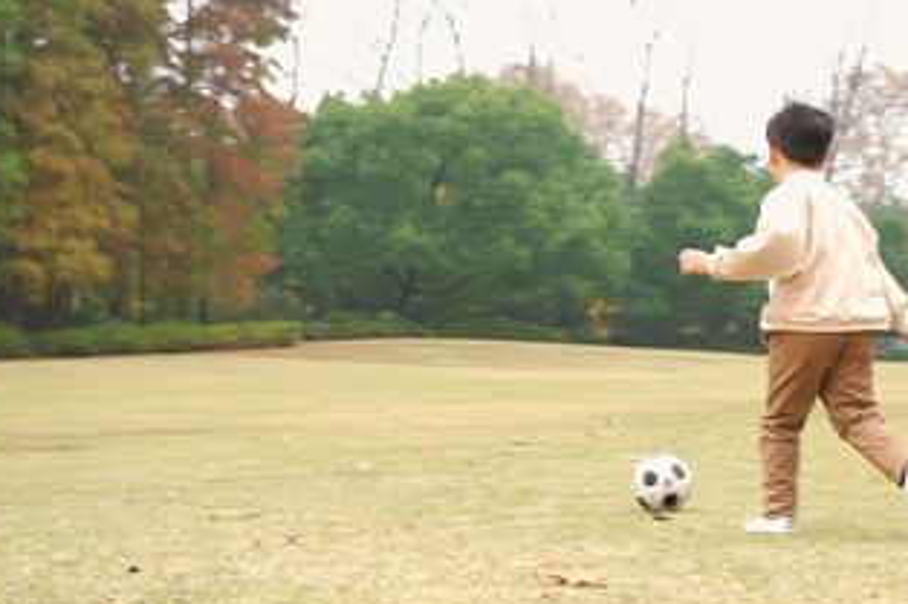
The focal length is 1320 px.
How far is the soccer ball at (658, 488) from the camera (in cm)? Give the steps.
Opposite edges: (662, 454), (662, 516)
Physical span ≈ 29.6 cm
Apparent span = 516 − 454 = 62 px
Depth = focal length × physical span / apparent span = 1320 × 29.6 / 62 = 630.2 cm
